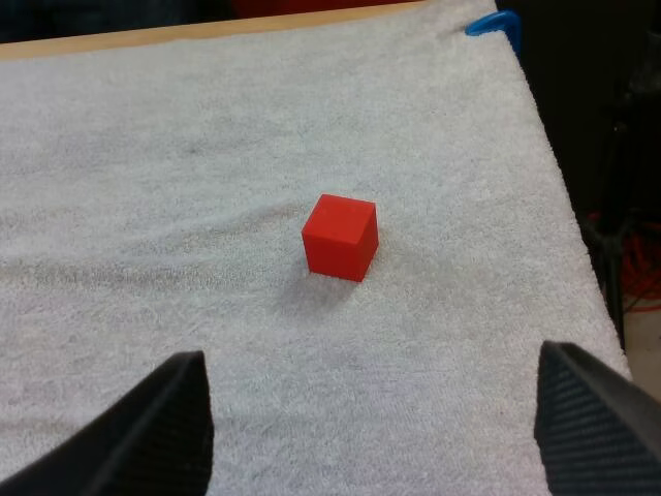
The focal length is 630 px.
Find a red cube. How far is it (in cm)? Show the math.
Location: (341, 237)
Endpoints: (333, 276), (347, 197)
Apparent span = sqrt((347 - 333)^2 + (276 - 197)^2) = 80 px
Physical span ≈ 5.4 cm
Distance = focal length * physical span / apparent span = 630 * 5.4 / 80 = 42.5 cm
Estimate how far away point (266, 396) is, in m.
0.373
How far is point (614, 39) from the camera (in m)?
0.950
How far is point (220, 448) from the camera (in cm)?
35.3
